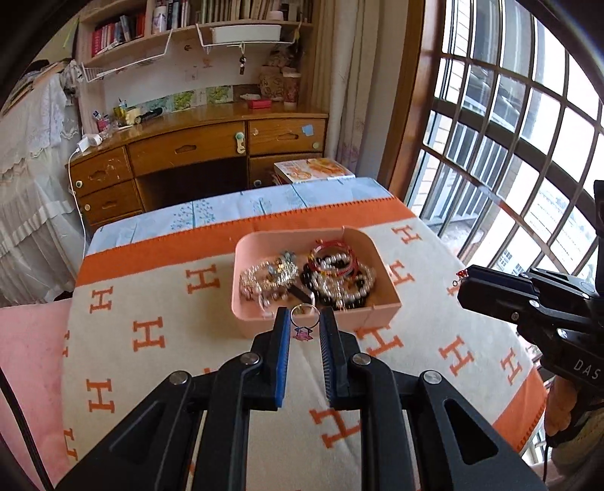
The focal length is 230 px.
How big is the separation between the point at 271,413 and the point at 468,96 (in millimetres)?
914

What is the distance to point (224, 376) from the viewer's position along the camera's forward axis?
6.9 centimetres

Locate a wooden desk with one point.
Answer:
(196, 150)

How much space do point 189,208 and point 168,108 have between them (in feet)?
3.544

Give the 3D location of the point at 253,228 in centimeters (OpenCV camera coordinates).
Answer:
(-7.6, -4.5, 37.0)

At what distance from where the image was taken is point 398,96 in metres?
0.632

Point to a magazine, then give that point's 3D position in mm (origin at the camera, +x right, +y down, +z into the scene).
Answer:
(313, 170), at (44, -300, 768)

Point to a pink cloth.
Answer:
(26, 362)

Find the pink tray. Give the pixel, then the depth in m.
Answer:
(382, 289), 0.264 m

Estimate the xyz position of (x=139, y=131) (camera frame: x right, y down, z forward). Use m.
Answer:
(-0.678, -0.527, 0.696)

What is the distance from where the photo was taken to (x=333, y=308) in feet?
0.864

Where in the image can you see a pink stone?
[304, 321]

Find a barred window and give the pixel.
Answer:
(509, 150)

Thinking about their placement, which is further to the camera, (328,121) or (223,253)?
(328,121)

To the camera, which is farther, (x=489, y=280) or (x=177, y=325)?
(x=177, y=325)

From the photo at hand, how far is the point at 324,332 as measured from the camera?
0.100m

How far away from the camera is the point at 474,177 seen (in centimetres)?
53.8

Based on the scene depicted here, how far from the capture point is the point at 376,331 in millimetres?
256

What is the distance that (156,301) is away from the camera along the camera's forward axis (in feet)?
0.852

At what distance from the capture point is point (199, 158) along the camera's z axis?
2.624 feet

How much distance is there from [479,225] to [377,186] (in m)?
0.392

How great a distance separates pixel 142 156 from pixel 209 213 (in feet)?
2.060
